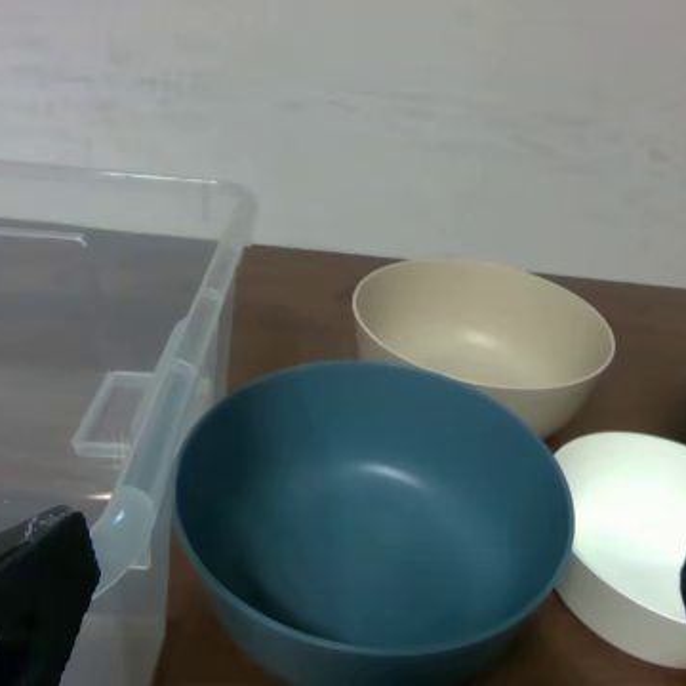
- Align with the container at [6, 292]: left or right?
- left
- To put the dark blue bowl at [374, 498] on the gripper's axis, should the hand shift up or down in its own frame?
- down
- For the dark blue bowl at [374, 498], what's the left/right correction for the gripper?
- left: 0.4 centimeters
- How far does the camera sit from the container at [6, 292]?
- ~35.8 centimeters
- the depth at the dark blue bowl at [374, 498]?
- ~33.4 centimeters
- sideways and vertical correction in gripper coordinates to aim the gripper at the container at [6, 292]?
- left: 21.9 centimeters, then down: 5.2 centimeters
